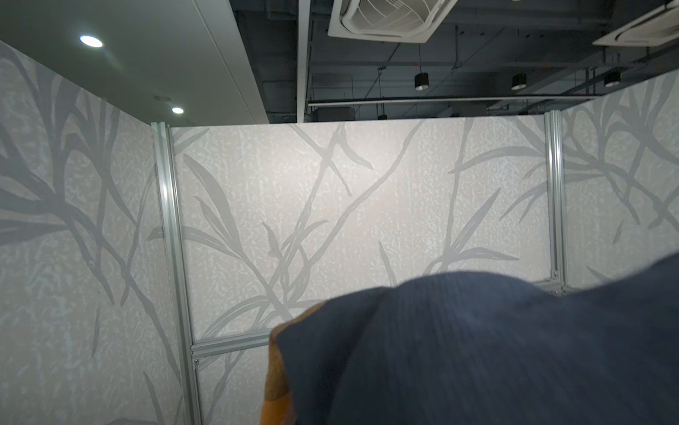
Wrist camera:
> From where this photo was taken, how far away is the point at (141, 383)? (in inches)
I'd estimate 19.7 inches.
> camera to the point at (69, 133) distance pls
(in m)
Somewhere near 0.388 meters.
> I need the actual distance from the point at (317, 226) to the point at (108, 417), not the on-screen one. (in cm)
I'd say 53.5 centimeters.
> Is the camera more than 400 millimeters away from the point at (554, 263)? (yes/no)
Yes.
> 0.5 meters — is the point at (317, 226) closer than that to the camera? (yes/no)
No.
